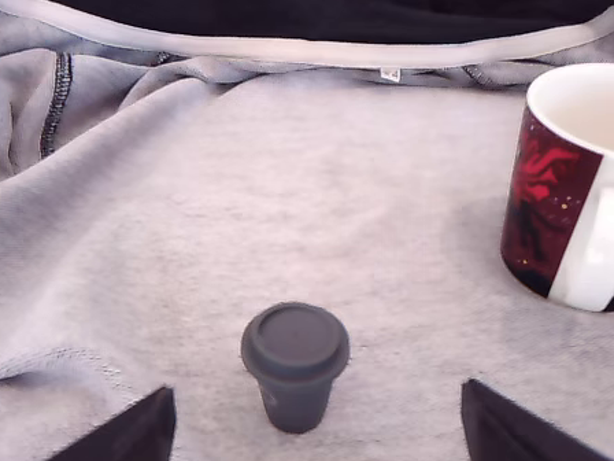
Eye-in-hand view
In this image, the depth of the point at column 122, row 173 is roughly 33 centimeters.
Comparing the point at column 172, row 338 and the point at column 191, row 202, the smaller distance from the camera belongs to the point at column 172, row 338.
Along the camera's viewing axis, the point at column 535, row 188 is 25 centimeters out.
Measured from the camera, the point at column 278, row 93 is 41 centimeters away.
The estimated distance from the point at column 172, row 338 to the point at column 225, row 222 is 8 centimeters.
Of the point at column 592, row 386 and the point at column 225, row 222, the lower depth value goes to the point at column 592, row 386.
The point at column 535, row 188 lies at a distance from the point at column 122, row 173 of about 20 centimeters.
